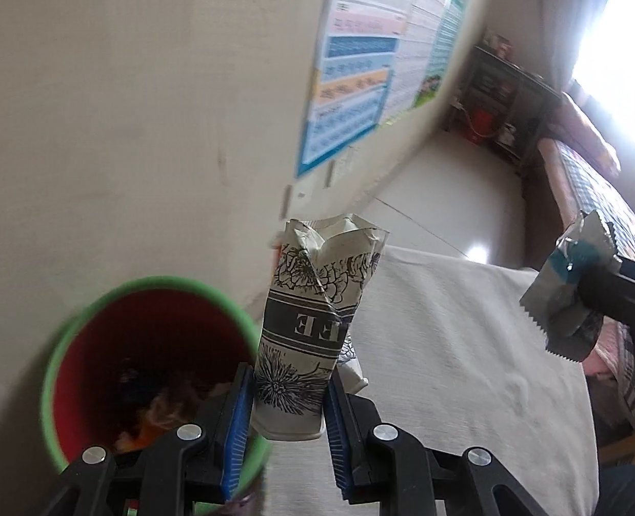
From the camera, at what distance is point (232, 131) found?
36.9 cm

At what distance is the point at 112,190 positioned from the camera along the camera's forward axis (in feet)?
0.83

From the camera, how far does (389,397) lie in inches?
11.94

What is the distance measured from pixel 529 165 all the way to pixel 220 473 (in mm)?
2459

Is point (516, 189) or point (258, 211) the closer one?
point (258, 211)

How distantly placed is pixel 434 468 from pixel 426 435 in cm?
27.1

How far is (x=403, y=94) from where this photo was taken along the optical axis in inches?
35.09

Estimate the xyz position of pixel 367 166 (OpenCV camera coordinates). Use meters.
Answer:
(0.164, -0.297, 0.985)

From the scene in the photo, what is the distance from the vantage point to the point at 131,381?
0.34 m

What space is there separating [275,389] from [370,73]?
695 millimetres

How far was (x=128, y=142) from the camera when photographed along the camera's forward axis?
24.3 cm

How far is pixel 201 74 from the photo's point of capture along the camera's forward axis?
27.1 cm

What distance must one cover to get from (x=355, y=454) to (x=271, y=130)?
45.0 cm

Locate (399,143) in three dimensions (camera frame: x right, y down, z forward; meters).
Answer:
(0.342, -0.472, 1.209)

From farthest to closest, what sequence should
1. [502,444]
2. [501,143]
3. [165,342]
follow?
[501,143], [165,342], [502,444]

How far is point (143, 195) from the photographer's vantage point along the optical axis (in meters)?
0.30
